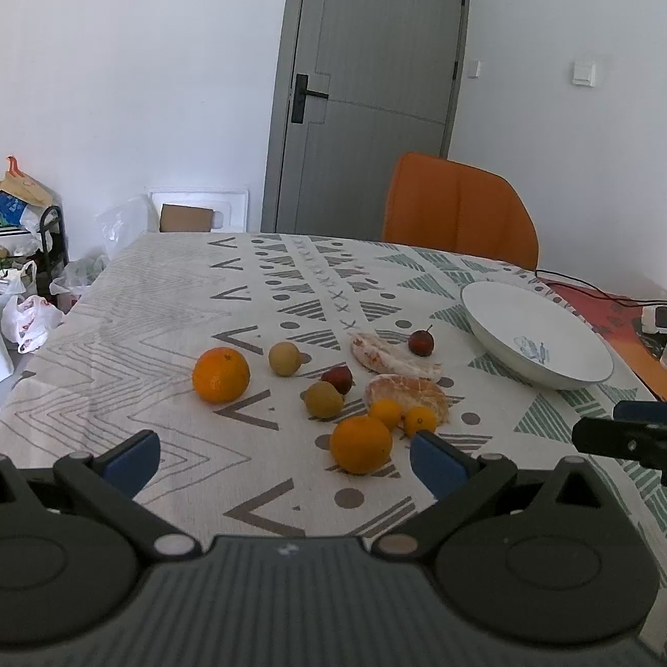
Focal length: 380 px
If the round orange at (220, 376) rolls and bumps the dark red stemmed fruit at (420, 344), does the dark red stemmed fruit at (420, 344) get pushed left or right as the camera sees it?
right
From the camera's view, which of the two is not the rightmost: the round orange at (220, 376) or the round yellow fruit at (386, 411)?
the round orange
